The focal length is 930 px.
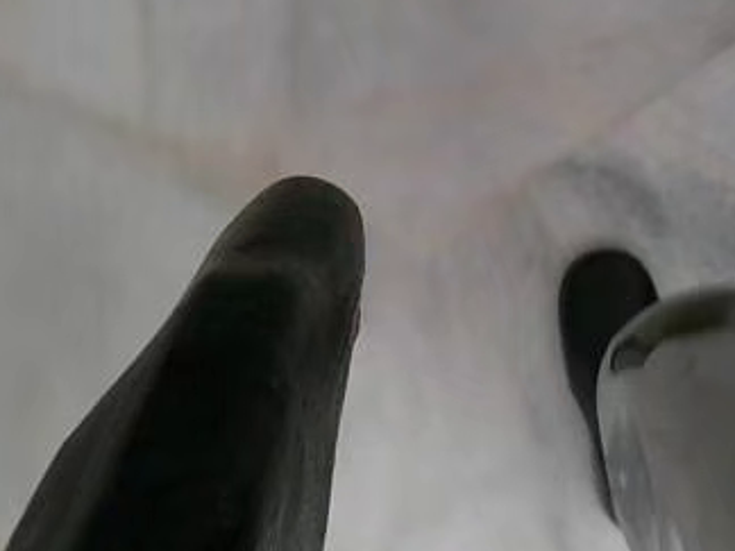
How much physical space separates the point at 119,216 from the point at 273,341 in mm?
609

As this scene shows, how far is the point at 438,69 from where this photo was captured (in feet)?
2.008

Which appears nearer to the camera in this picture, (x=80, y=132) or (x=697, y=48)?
(x=697, y=48)

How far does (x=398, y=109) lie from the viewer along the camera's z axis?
620 mm

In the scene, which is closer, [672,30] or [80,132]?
[672,30]

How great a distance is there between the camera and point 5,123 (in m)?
0.654

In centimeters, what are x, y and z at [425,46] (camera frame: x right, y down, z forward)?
(3.8, -15.4, 61.1)

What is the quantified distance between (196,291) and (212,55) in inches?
22.78

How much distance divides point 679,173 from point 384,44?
0.218 meters

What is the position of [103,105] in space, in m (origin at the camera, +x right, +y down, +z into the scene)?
(-0.178, -0.116, 0.645)

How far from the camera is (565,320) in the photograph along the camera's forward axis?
0.627m

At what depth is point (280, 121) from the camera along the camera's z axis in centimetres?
63.2

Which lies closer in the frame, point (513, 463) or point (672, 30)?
point (672, 30)

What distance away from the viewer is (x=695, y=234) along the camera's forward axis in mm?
609

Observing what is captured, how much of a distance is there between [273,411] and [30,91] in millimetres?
637

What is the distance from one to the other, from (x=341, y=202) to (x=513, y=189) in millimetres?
531

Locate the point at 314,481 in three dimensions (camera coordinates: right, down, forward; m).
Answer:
(-0.004, 0.018, 0.082)

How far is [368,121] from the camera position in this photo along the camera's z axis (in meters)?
0.624

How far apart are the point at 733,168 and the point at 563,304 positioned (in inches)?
5.86

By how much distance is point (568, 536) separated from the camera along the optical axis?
0.654m

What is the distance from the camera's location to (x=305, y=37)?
2.035 ft
